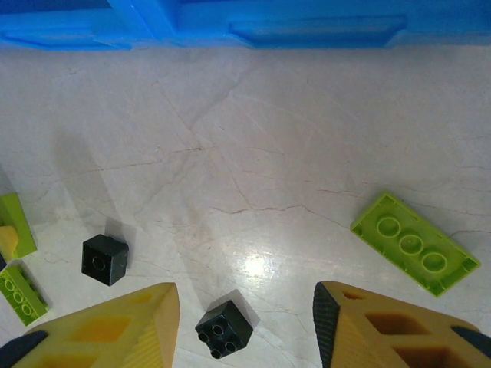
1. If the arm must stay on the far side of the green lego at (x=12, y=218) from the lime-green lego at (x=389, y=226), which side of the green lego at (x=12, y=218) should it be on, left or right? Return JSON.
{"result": "left"}
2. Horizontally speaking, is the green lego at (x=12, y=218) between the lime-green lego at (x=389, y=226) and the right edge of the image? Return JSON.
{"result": "no"}
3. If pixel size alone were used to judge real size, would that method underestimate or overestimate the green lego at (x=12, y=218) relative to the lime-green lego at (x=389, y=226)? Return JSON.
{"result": "underestimate"}
